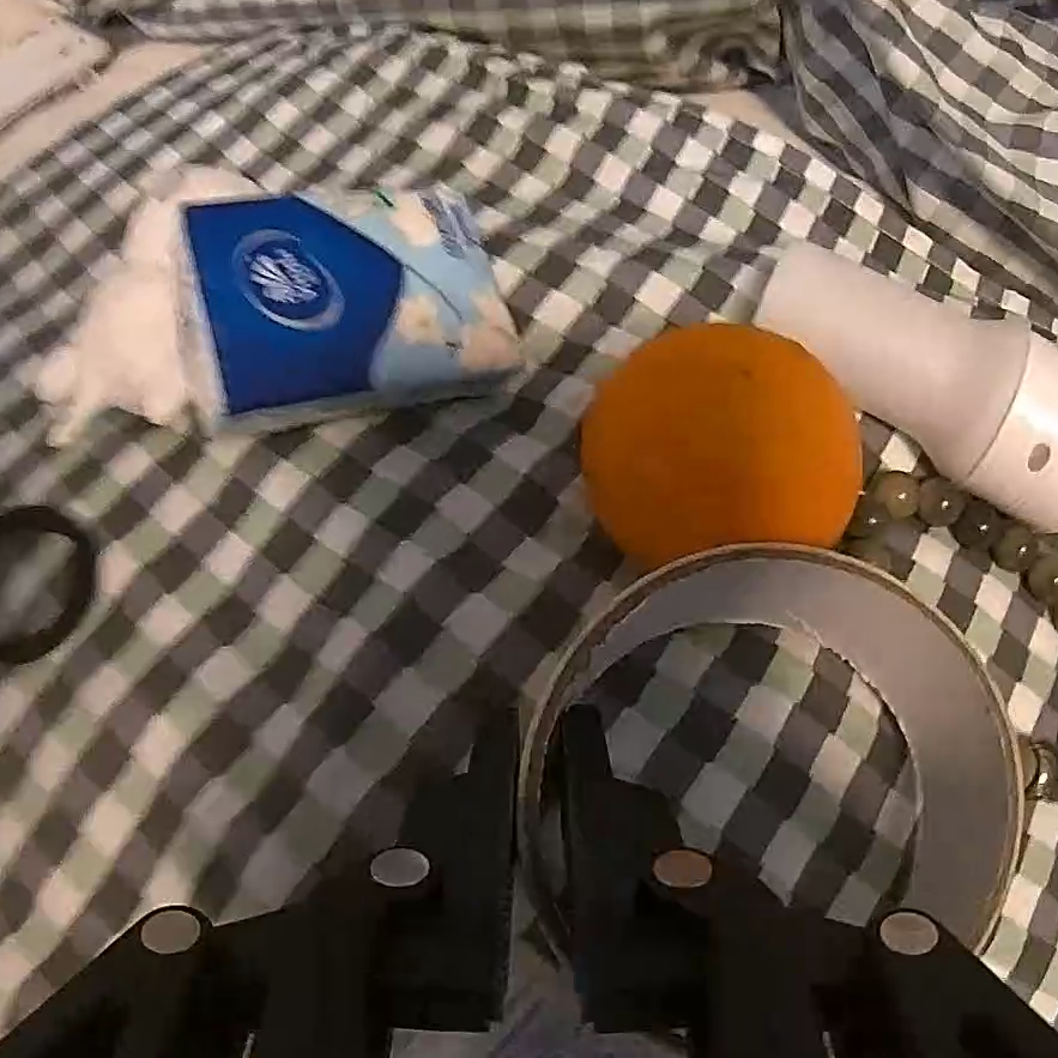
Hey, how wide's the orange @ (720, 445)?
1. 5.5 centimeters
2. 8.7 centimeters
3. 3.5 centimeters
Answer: 1
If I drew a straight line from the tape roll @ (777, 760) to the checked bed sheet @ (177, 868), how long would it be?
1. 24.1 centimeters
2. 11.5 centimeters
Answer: 2
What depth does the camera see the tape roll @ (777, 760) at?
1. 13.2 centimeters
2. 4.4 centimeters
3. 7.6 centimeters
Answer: 1
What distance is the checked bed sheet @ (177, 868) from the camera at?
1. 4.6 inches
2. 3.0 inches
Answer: 1
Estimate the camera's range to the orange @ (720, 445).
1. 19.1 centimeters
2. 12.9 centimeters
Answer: 2
